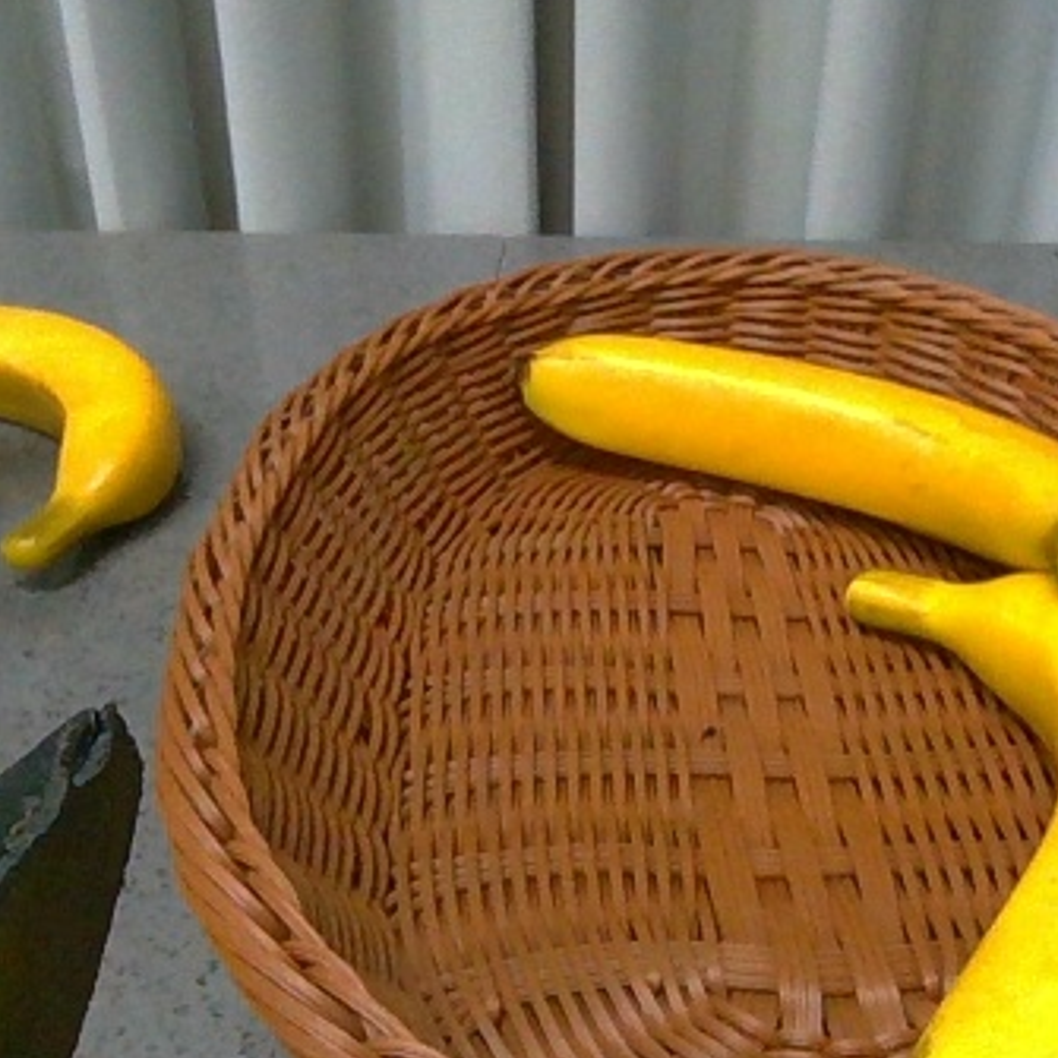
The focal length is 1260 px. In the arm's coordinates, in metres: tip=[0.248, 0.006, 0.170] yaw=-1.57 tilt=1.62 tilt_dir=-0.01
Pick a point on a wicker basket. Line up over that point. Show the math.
Wicker basket: at (598, 860)
Spot straight below the gripper: below the image
Gap right in the image ≈ 0.009 m
Gap up in the image ≈ 0.126 m
Image right, in the arm's axes = (cos(yaw), sin(yaw)) = (cos(-1.57), sin(-1.57)) = (0.001, -1.000)
Image up, in the arm's axes = (-sin(yaw), cos(yaw)) = (1.000, 0.001)
Move = gap right * image right + gap up * image up = 0.009 * (0.001, -1.000) + 0.126 * (1.000, 0.001) = (0.126, -0.009) m
Target = tip + move = (0.248, 0.006) + (0.126, -0.009) = (0.374, -0.003) m
Distance to move = sqrt(0.126^2 + (-0.009)^2) = 0.126 m
Lined up to begin with (within 0.02 m)? 0.126 >= 0.02, so no
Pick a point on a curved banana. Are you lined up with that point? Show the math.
Curved banana: at (939, 465)
Spot straight below the gripper: below the image
Gap right in the image ≈ 0.111 m
Gap up in the image ≈ 0.229 m
Image right, in the arm's axes = (cos(yaw), sin(yaw)) = (cos(-1.57), sin(-1.57)) = (0.001, -1.000)
Image up, in the arm's axes = (-sin(yaw), cos(yaw)) = (1.000, 0.001)
Move = gap right * image right + gap up * image up = 0.111 * (0.001, -1.000) + 0.229 * (1.000, 0.001) = (0.229, -0.111) m
Target = tip + move = (0.248, 0.006) + (0.229, -0.111) = (0.477, -0.105) m
Distance to move = sqrt(0.229^2 + (-0.111)^2) = 0.254 m
Lined up (within 0.02 m)? 0.254 >= 0.02, so no
